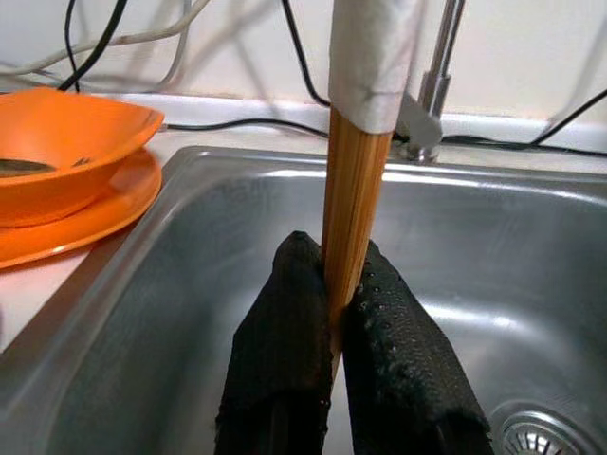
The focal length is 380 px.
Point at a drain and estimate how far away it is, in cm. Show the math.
Position in the image: (534, 431)
Opposite edges: (503, 433), (574, 433)
Apparent size = 574 − 503 = 71 px
Real size ≈ 6.9 cm
Distance = focal length × real size ÷ apparent size = 380 × 6.9 ÷ 71 = 36.9 cm
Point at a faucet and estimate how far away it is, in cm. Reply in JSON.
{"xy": [434, 82], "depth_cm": 38.1}
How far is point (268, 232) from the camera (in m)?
0.410
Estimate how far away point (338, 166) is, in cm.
6.2
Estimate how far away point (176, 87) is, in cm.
45.9
